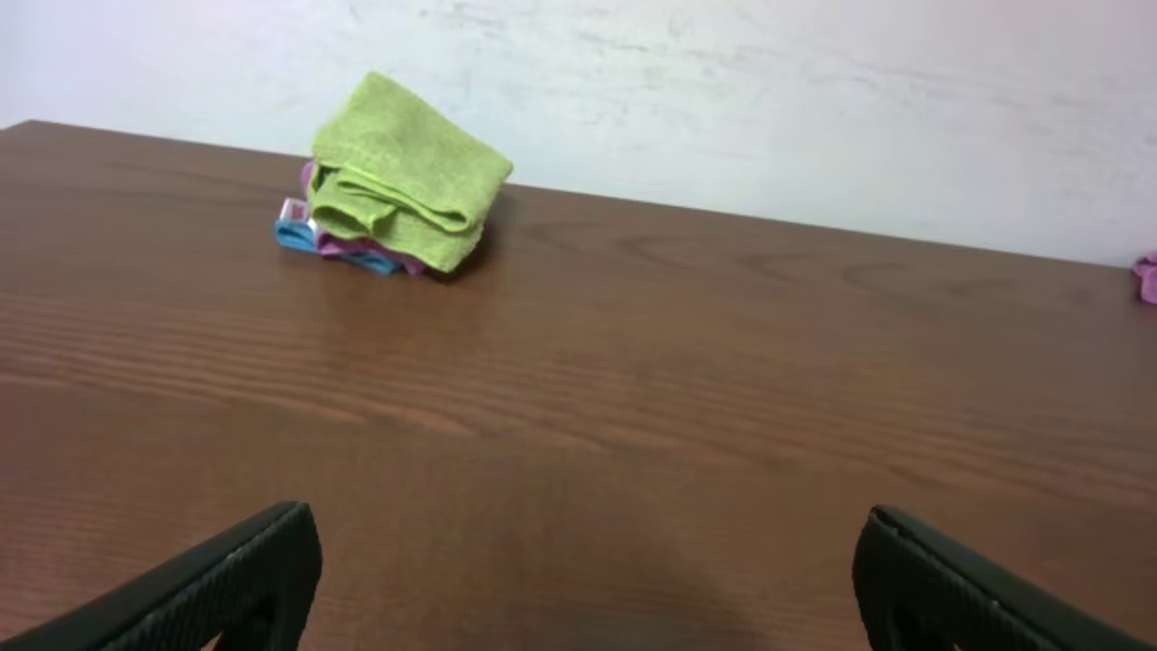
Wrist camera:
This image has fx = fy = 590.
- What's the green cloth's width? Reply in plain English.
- Roughly 13.1cm.
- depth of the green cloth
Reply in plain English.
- That's 40.6cm.
